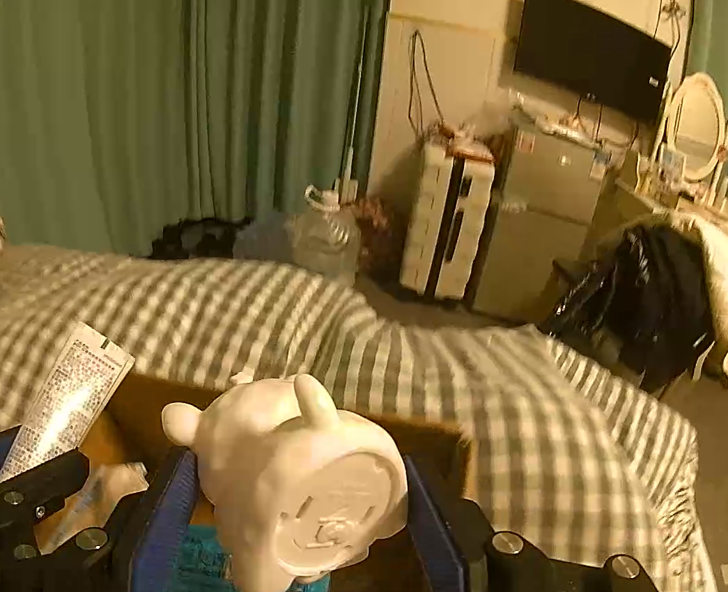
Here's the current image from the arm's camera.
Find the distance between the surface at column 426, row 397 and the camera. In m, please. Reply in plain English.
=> The surface at column 426, row 397 appears at a camera distance of 0.272 m.
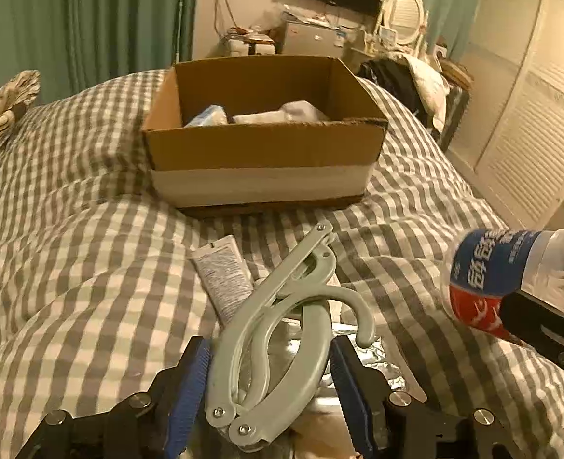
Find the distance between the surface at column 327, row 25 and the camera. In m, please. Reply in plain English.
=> The surface at column 327, row 25 appears at a camera distance of 1.554 m.
